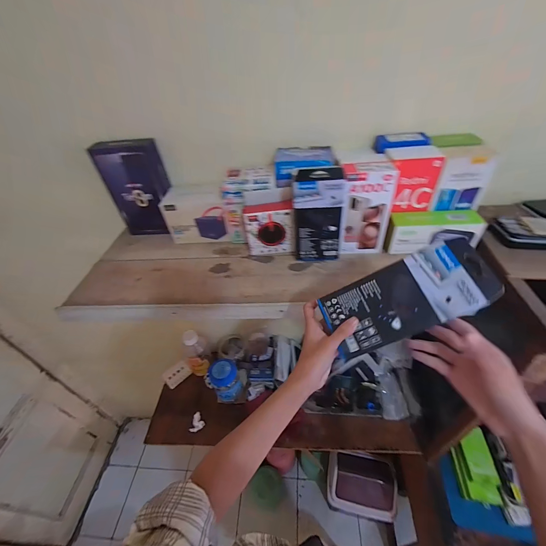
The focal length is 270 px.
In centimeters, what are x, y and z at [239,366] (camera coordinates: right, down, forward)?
(-12.3, 34.7, 100.0)

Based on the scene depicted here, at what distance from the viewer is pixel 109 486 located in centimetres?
132.3

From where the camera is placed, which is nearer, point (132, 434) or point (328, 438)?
point (328, 438)

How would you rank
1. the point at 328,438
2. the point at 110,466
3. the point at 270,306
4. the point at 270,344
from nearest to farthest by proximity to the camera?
the point at 270,306
the point at 328,438
the point at 270,344
the point at 110,466

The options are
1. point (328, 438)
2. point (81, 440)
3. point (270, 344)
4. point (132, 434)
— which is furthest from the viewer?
point (132, 434)

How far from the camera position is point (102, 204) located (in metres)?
1.163

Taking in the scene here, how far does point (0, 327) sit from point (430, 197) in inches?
52.79

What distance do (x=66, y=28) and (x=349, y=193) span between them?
55.2 cm

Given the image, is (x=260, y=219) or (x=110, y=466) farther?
(x=110, y=466)

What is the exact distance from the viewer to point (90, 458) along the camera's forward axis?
1282 millimetres

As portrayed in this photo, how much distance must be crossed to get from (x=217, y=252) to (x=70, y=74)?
412 millimetres

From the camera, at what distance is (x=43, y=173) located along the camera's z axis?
0.837 meters

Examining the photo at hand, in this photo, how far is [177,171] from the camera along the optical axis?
0.668 m

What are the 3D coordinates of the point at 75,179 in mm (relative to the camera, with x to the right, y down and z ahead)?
(-717, -340, 985)

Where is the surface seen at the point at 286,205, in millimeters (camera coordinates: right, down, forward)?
(28, -144, 577)

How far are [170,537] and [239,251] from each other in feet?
1.569

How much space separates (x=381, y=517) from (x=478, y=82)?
1525mm

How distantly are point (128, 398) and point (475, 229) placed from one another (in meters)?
1.699

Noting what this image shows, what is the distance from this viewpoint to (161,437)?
35.31 inches

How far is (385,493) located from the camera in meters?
1.054

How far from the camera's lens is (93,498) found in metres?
1.278

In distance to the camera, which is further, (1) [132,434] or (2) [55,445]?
(1) [132,434]

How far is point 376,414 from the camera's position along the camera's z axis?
2.936 feet
